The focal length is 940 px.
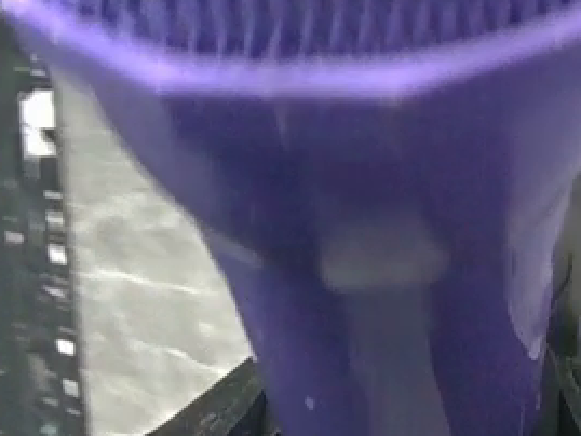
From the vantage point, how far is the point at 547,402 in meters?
0.123

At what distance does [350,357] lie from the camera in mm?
99

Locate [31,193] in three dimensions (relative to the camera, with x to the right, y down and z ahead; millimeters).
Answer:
(-103, -9, 404)

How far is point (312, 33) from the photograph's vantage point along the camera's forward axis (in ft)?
0.232

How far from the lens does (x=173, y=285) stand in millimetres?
373

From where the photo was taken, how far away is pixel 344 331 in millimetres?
96

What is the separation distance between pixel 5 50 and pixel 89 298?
0.390 ft

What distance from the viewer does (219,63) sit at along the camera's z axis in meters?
0.072

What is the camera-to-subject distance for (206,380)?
14.11 inches

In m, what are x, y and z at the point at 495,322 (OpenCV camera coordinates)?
(0.022, 0.011, 0.099)

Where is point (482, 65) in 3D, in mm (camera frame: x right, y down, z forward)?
(15, -12, 72)

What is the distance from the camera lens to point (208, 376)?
35.9 cm

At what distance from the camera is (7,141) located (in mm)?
414

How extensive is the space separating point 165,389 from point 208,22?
305mm

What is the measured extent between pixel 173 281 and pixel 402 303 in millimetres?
287
